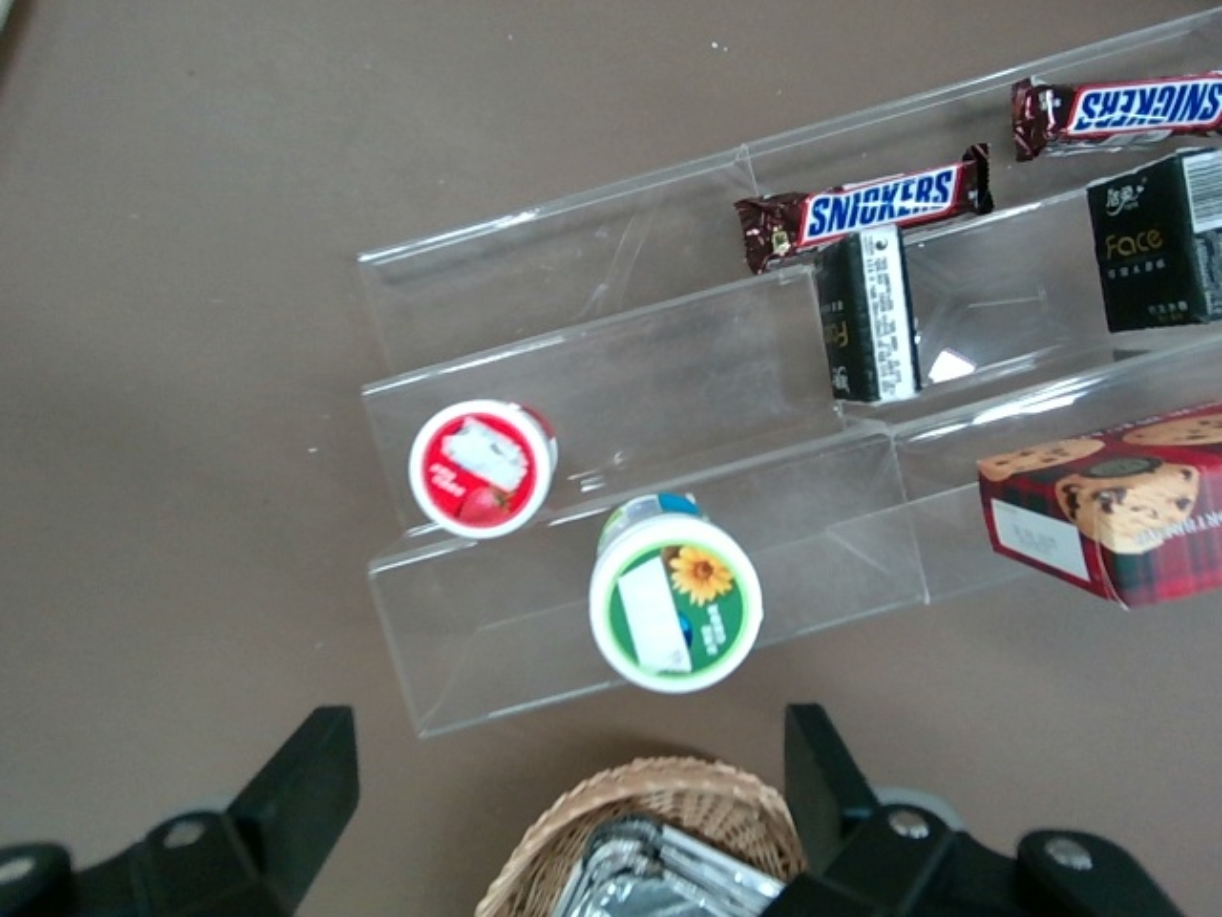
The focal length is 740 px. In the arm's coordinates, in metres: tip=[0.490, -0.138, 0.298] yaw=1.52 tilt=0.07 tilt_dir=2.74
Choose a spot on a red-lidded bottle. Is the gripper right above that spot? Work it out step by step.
Red-lidded bottle: pixel (482, 469)
Going straight down, the gripper lands at: (584, 613)
Gap right in the image ≈ -0.041 m
Gap up in the image ≈ 0.042 m
Image right, in the arm's axes = (cos(yaw), sin(yaw)) = (cos(1.52), sin(1.52)) = (0.051, 0.999)
Image up, in the arm's axes = (-sin(yaw), cos(yaw)) = (-0.999, 0.051)
Move = gap right × image right + gap up × image up = -0.041 × (0.051, 0.999) + 0.042 × (-0.999, 0.051) = (-0.044, -0.039) m
Goal = tip + move = (0.490, -0.138) + (-0.044, -0.039) = (0.446, -0.177) m
Distance to move = √((-0.044)² + (-0.039)²) = 0.059 m
Lined up (within 0.02 m)? 0.059 ≥ 0.02, so no
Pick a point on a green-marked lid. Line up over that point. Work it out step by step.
Green-marked lid: pixel (673, 591)
Going straight down, the gripper lands at: (584, 613)
Gap right in the image ≈ 0.028 m
Gap up in the image ≈ 0.006 m
Image right, in the arm's axes = (cos(yaw), sin(yaw)) = (cos(1.52), sin(1.52)) = (0.051, 0.999)
Image up, in the arm's axes = (-sin(yaw), cos(yaw)) = (-0.999, 0.051)
Move = gap right × image right + gap up × image up = 0.028 × (0.051, 0.999) + 0.006 × (-0.999, 0.051) = (-0.005, 0.028) m
Goal = tip + move = (0.490, -0.138) + (-0.005, 0.028) = (0.485, -0.110) m
Distance to move = √((-0.005)² + 0.028²) = 0.028 m
Lined up already (within 0.02 m)? 0.028 ≥ 0.02, so no
